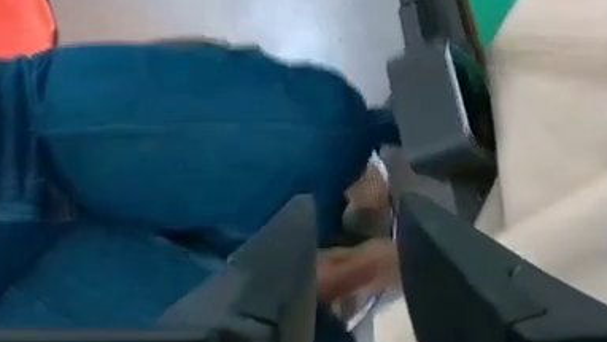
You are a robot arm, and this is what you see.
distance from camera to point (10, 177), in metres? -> 0.519 metres
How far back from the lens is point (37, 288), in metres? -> 0.535 metres
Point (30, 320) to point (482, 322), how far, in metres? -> 0.545 metres
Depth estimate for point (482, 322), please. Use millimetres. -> 71 millimetres
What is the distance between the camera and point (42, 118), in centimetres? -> 53.4 centimetres
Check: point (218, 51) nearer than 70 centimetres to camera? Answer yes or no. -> yes
